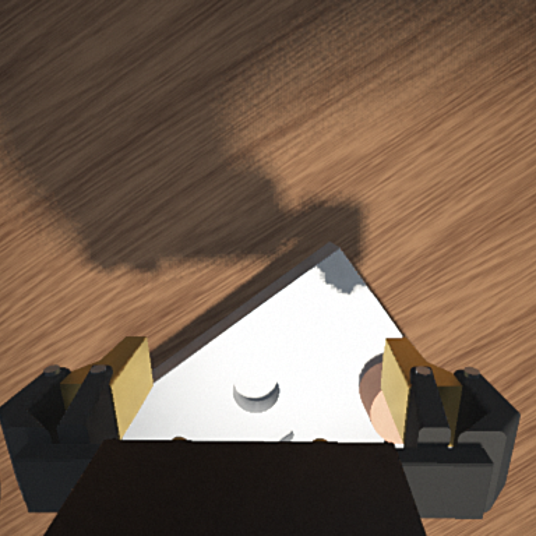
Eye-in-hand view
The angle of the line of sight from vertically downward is 10°.
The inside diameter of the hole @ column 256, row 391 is 1.1 inches.
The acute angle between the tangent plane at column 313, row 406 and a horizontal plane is 0°.
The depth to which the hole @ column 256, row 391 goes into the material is 0.6 inches.
